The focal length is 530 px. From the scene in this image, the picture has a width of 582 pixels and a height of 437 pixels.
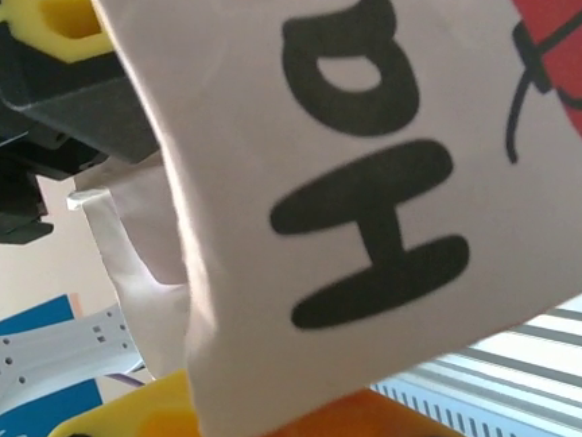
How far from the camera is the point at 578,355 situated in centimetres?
34.4

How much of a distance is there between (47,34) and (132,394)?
0.07 m

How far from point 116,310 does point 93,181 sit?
0.39 meters

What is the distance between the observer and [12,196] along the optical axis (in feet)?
0.40

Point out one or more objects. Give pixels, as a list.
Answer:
- printed bag wall (361, 131)

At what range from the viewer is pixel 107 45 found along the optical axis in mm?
98

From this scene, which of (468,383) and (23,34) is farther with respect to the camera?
(468,383)

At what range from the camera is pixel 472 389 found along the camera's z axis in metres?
0.42

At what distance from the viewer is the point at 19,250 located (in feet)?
2.56

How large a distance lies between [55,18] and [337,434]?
3.54 inches

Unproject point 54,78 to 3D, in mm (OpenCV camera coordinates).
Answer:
(-44, -26, 94)

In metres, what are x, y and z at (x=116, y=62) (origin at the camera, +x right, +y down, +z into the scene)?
(-0.034, -0.030, 0.098)

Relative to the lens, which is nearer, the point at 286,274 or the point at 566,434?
the point at 286,274

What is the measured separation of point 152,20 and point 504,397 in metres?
0.41

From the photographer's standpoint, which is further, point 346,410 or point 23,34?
point 23,34

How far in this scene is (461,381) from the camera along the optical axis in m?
0.43

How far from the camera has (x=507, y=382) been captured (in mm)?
393

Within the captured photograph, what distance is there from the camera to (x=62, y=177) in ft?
0.47
